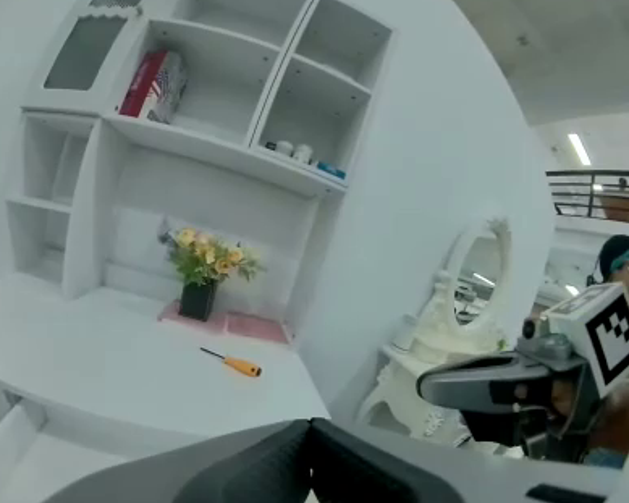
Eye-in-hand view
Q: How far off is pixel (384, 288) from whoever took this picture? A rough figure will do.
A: 108 cm from the camera.
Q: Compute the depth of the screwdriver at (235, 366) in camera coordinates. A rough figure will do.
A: 51 cm.
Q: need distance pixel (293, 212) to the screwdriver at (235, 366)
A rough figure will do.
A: It's about 59 cm.
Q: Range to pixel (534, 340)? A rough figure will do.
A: 17 cm, roughly.
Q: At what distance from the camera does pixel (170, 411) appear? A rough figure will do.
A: The depth is 31 cm.
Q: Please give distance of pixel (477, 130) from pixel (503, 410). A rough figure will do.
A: 153 cm
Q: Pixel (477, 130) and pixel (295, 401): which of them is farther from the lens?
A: I'd go with pixel (477, 130).
